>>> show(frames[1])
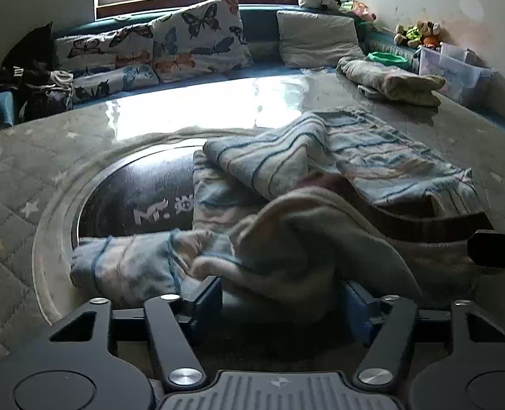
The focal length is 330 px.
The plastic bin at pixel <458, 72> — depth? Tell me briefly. Estimated at 56.0 in.
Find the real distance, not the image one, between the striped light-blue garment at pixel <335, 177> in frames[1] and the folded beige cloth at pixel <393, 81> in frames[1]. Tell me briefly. About 17.5 in, straight-line.
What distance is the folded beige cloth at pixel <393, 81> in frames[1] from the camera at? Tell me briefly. Maybe 20.5 in.
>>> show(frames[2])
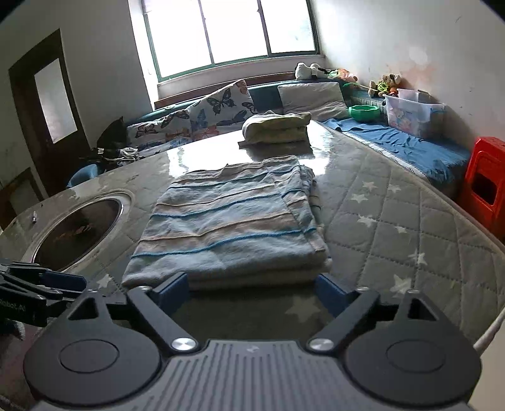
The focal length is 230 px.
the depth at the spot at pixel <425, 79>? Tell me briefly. Close to 44.4 in.
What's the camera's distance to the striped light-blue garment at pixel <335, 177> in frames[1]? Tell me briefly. It's 7.3 in away.
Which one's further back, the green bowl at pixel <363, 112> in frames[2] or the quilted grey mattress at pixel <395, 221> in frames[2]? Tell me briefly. The green bowl is the farther one.
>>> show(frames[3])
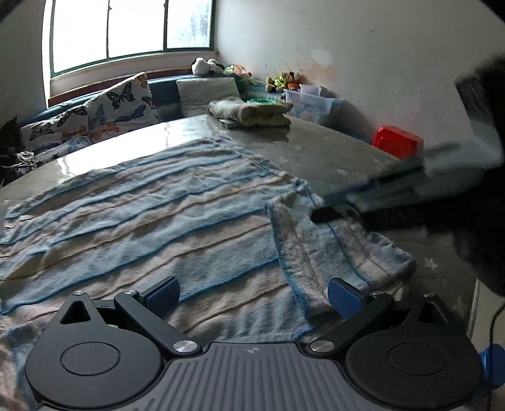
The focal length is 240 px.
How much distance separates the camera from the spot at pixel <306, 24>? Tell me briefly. Around 58.5 in.
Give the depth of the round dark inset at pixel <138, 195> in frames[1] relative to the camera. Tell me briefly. Roughly 12.4 in from the viewpoint.
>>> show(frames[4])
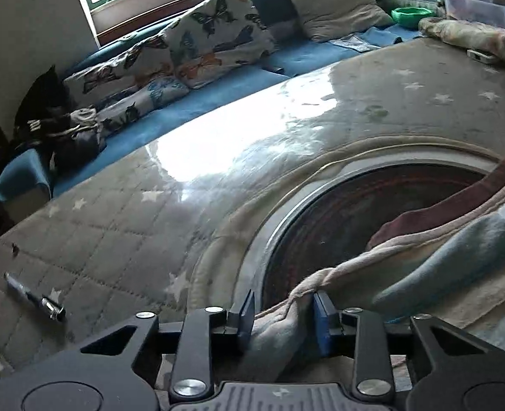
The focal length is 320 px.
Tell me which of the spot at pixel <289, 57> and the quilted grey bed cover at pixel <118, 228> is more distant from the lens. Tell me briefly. That would be the spot at pixel <289, 57>.
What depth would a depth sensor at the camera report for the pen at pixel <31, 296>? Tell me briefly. That's 9.0 in.
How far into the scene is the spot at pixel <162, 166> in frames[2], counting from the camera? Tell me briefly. Close to 20.6 in.
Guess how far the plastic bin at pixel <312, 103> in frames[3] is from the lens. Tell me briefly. It's 62.1 in away.
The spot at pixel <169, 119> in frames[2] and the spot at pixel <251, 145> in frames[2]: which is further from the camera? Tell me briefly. The spot at pixel <169, 119> in frames[2].
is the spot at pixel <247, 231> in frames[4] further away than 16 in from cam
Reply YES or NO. NO
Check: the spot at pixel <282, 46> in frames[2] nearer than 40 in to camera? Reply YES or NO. NO
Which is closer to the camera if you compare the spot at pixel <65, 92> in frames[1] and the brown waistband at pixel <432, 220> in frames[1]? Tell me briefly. The brown waistband at pixel <432, 220> in frames[1], by the look of it.
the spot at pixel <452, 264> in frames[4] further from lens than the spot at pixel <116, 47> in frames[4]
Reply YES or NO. NO
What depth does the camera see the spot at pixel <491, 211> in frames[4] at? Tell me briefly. Maybe 6.6 in.
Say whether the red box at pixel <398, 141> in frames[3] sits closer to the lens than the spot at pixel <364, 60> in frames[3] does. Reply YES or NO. YES
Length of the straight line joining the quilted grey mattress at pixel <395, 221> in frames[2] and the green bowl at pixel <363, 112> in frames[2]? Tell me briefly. Looks like 66.9 in.
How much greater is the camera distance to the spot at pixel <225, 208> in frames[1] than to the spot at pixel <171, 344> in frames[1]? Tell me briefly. It's 8.5 in deeper.
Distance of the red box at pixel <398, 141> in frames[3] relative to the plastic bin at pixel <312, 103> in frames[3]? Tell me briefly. Around 28.5 in.
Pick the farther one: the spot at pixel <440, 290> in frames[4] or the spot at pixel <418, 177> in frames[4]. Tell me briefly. The spot at pixel <418, 177> in frames[4] is the farther one.
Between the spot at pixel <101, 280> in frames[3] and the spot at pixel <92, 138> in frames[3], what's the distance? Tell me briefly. Roughly 66.5 in.
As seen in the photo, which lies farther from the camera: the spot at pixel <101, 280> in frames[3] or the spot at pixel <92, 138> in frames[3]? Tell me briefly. The spot at pixel <92, 138> in frames[3] is more distant.
